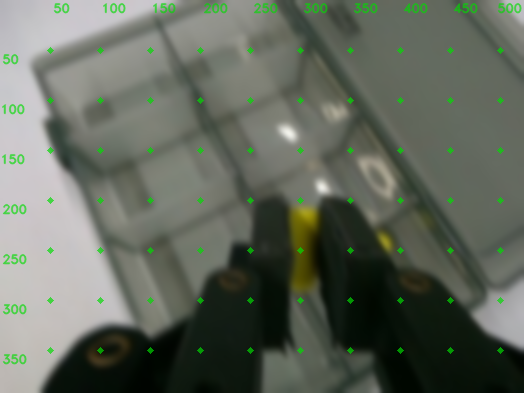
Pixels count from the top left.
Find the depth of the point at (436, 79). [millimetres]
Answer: approximately 215 mm
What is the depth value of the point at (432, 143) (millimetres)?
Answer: approximately 202 mm
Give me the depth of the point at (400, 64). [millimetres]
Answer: approximately 217 mm
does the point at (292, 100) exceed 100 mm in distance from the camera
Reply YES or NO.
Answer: YES
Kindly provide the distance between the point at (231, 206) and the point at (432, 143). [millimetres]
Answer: approximately 120 mm
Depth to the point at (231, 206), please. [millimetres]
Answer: approximately 193 mm
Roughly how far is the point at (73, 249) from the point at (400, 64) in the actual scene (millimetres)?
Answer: approximately 216 mm
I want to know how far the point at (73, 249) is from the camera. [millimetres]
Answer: approximately 188 mm
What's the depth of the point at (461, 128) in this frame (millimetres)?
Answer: approximately 205 mm
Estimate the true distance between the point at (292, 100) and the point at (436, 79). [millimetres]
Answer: approximately 89 mm
